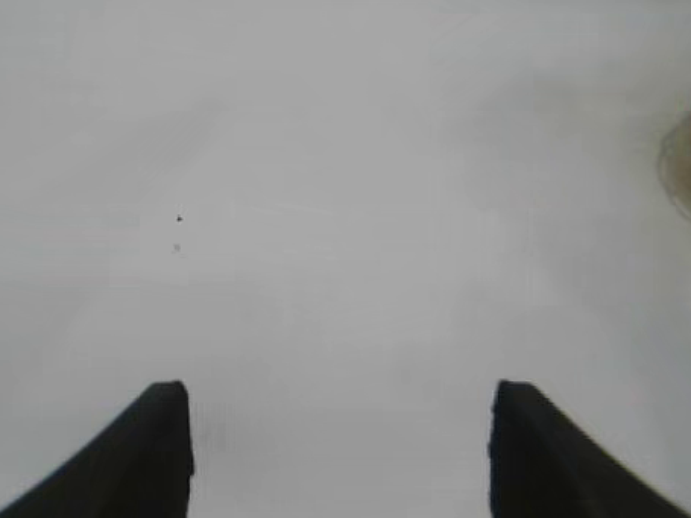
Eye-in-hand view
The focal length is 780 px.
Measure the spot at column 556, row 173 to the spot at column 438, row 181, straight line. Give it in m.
0.064 m
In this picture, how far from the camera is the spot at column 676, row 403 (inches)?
13.5 in
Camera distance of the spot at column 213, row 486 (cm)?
31.1 cm
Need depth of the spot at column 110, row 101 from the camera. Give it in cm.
42.8 cm
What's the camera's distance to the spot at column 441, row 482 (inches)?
12.5 in
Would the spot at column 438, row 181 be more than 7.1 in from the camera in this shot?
yes
